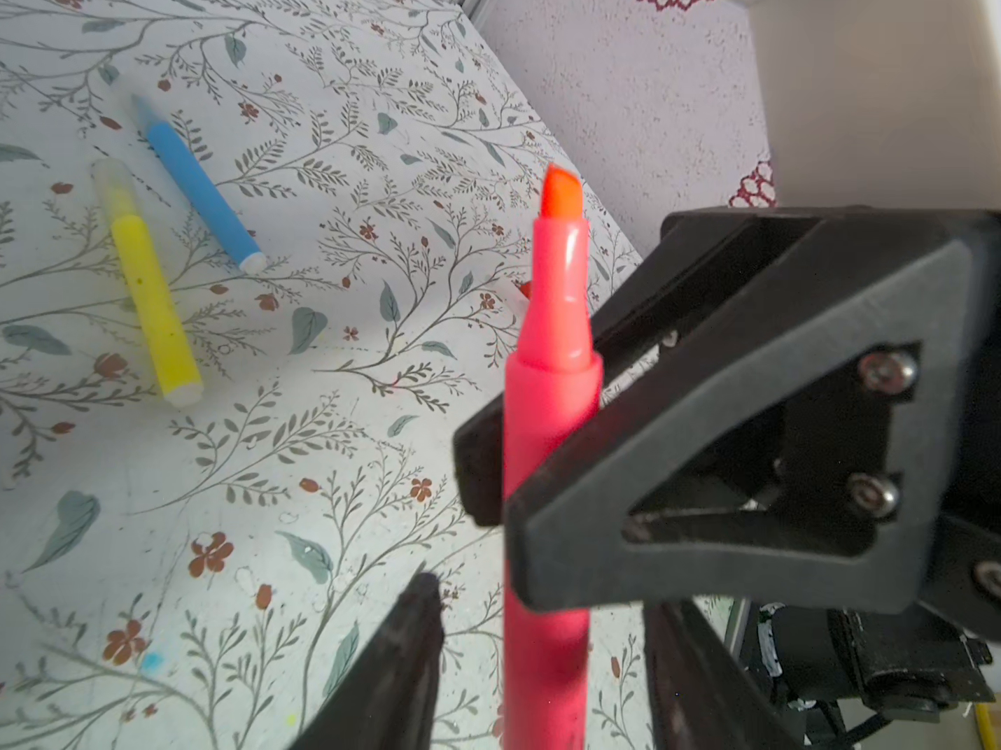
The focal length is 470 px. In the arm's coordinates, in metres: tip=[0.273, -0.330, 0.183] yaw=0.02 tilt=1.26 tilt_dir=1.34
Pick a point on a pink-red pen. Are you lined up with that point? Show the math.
Pink-red pen: at (553, 372)
Going straight down, the gripper lands at: (544, 597)
Error right in the image ≈ -0.026 m
Error up in the image ≈ 0.020 m
Image right, in the arm's axes = (cos(yaw), sin(yaw)) = (cos(0.02), sin(0.02)) = (1.000, 0.020)
Image up, in the arm's axes = (-sin(yaw), cos(yaw)) = (-0.020, 1.000)
Move = error right × image right + error up × image up = -0.026 × (1.000, 0.020) + 0.020 × (-0.020, 1.000) = (-0.026, 0.019) m
Goal = tip + move = (0.273, -0.330) + (-0.026, 0.019) = (0.247, -0.311) m
Distance to move = √((-0.026)² + 0.019²) = 0.032 m
Lined up (within 0.02 m)? 0.032 ≥ 0.02, so no
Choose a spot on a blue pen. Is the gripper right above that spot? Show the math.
Blue pen: at (184, 168)
Going straight down, the gripper lands at: (544, 597)
Error right in the image ≈ -0.138 m
Error up in the image ≈ 0.224 m
Image right, in the arm's axes = (cos(yaw), sin(yaw)) = (cos(0.02), sin(0.02)) = (1.000, 0.020)
Image up, in the arm's axes = (-sin(yaw), cos(yaw)) = (-0.020, 1.000)
Move = error right × image right + error up × image up = -0.138 × (1.000, 0.020) + 0.224 × (-0.020, 1.000) = (-0.142, 0.221) m
Goal = tip + move = (0.273, -0.330) + (-0.142, 0.221) = (0.131, -0.109) m
Distance to move = √((-0.142)² + 0.221²) = 0.263 m
Lined up (within 0.02 m)? 0.263 ≥ 0.02, so no
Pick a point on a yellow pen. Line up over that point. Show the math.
Yellow pen: at (170, 352)
Going straight down, the gripper lands at: (544, 597)
Error right in the image ≈ -0.098 m
Error up in the image ≈ 0.116 m
Image right, in the arm's axes = (cos(yaw), sin(yaw)) = (cos(0.02), sin(0.02)) = (1.000, 0.020)
Image up, in the arm's axes = (-sin(yaw), cos(yaw)) = (-0.020, 1.000)
Move = error right × image right + error up × image up = -0.098 × (1.000, 0.020) + 0.116 × (-0.020, 1.000) = (-0.100, 0.114) m
Goal = tip + move = (0.273, -0.330) + (-0.100, 0.114) = (0.173, -0.216) m
Distance to move = √((-0.100)² + 0.114²) = 0.152 m
Lined up before moving (within 0.02 m)? 0.152 ≥ 0.02, so no
